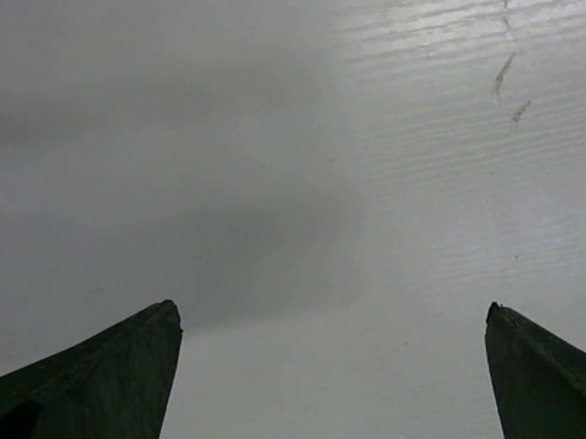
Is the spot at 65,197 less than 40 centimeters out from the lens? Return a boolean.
True

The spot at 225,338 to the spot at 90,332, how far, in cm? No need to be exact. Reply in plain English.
Taking depth into account, the spot at 225,338 and the spot at 90,332 are 5 centimeters apart.

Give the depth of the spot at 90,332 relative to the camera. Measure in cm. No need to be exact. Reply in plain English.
The depth at the spot at 90,332 is 23 centimeters.

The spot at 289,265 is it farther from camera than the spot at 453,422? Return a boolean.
False

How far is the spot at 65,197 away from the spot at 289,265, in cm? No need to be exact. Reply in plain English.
A straight line from the spot at 65,197 to the spot at 289,265 would be 9 centimeters long.

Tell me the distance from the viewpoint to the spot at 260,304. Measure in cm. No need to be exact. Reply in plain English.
Seen from the camera, the spot at 260,304 lies at a depth of 24 centimeters.

